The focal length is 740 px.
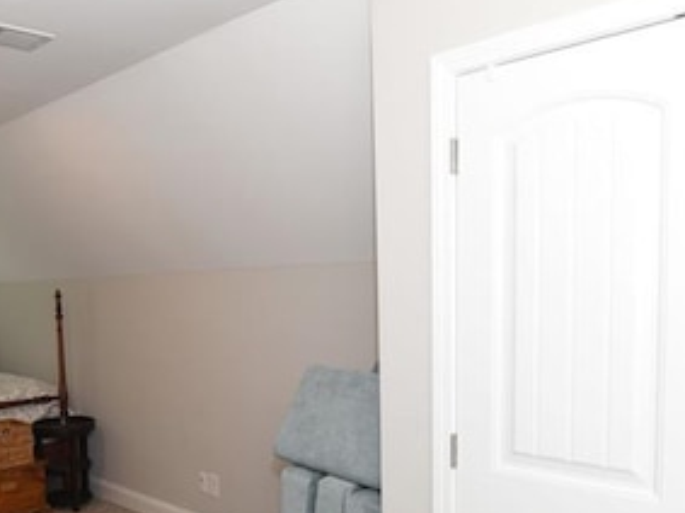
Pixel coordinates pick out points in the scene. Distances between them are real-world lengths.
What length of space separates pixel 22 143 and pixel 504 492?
10.6 feet

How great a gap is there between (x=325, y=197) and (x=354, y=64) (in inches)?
27.1

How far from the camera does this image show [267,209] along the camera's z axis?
3.40m

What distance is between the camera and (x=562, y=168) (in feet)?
6.00

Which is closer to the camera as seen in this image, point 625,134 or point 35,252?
point 625,134

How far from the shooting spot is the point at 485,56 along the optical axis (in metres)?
1.93

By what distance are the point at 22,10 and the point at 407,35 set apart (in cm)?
130

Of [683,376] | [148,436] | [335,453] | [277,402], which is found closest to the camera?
[683,376]

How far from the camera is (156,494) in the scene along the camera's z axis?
4.32 m

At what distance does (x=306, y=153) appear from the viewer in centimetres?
302

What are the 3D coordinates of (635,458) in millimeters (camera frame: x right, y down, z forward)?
(633, 452, 1725)

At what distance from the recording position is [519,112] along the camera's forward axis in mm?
1892

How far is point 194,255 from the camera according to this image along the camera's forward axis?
398 centimetres

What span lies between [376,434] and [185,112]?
1.65 meters

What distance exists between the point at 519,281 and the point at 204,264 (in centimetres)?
243

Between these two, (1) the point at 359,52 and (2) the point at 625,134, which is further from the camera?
(1) the point at 359,52

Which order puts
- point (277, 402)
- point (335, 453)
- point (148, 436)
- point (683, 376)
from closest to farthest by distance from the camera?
point (683, 376), point (335, 453), point (277, 402), point (148, 436)

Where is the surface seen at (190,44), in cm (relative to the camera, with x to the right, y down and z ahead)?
(-60, -81, 288)

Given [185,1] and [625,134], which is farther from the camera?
[185,1]

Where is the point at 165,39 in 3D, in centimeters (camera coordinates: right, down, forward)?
(-68, -82, 284)

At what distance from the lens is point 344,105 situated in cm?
275

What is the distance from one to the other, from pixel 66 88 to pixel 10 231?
200 cm

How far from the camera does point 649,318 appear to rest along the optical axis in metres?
1.72
